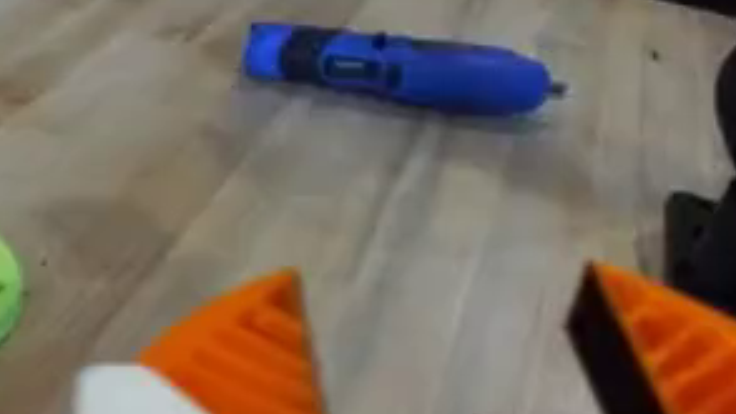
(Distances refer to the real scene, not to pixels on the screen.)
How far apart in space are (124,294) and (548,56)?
18.07 inches

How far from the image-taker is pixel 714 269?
0.48m

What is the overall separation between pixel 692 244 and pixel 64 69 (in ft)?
1.30

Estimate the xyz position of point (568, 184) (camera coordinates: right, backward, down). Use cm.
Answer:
(12.2, -59.3, -1.3)

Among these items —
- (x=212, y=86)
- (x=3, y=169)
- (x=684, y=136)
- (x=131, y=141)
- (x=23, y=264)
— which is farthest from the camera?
(x=684, y=136)

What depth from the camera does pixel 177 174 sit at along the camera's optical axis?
511mm

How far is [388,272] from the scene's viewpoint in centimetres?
47.7

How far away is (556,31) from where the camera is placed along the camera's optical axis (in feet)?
2.65

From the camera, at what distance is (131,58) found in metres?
0.62

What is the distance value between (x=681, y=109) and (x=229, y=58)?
336 millimetres

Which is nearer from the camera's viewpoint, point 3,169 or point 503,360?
point 503,360

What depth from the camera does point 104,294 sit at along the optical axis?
1.356 ft

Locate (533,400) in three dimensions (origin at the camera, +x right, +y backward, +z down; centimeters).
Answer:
(7.3, -42.2, 8.7)

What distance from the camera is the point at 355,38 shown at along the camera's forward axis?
62.4 cm

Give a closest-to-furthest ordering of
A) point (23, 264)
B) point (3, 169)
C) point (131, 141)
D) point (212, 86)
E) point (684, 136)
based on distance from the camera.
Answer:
point (23, 264) < point (3, 169) < point (131, 141) < point (212, 86) < point (684, 136)

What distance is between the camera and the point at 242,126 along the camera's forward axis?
0.57m

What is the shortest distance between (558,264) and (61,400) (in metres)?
0.28

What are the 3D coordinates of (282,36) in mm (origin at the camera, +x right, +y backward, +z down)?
(-58, -617, -114)

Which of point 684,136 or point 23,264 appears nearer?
point 23,264

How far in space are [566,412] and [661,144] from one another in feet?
0.99

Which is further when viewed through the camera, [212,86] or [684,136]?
[684,136]

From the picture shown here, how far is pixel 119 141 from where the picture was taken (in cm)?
52.6

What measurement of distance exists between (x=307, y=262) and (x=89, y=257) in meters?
0.11
